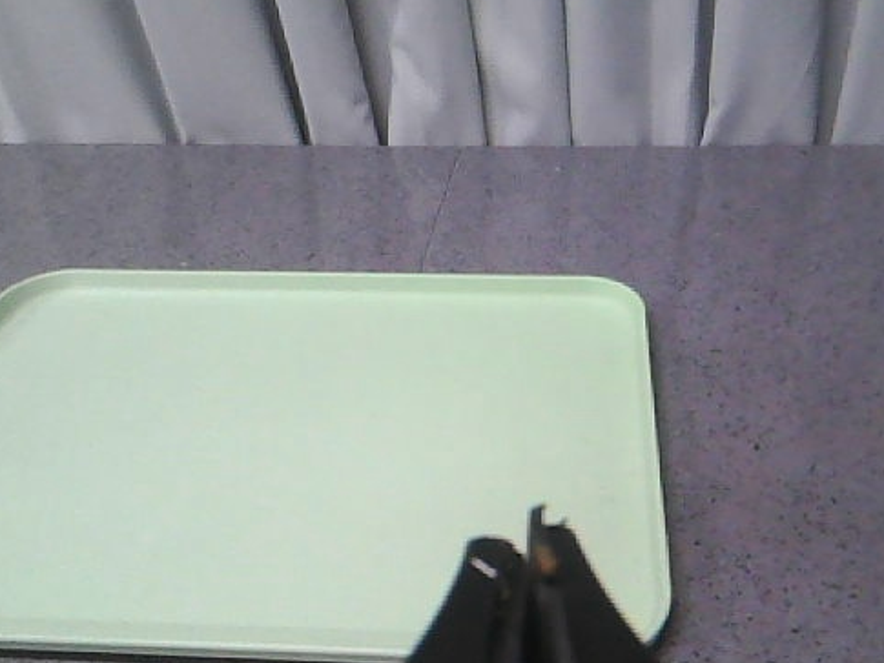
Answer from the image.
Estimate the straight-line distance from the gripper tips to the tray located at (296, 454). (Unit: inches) approximately 12.8 in
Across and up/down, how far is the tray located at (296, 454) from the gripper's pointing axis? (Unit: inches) 4.1 in left, then 4.7 in down
